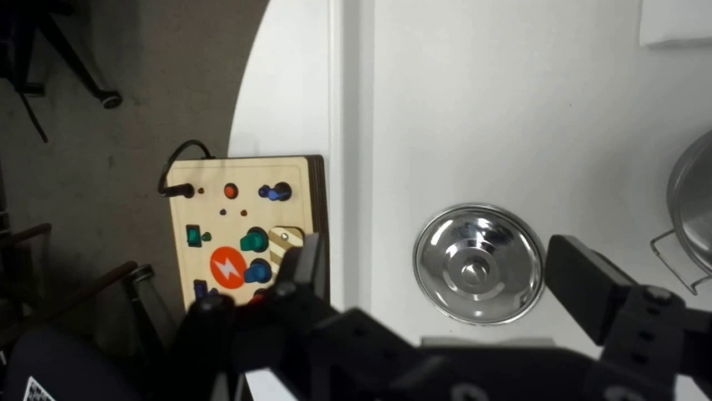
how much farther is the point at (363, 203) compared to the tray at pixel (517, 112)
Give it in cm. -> About 5.8 cm
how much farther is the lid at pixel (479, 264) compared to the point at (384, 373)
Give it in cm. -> About 22.1 cm
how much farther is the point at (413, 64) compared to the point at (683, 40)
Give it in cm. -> About 7.4 cm
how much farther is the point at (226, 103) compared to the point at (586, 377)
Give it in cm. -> About 119.4 cm
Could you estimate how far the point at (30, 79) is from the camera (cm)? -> About 160.3 cm
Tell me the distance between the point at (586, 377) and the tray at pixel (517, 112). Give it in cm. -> About 22.6 cm
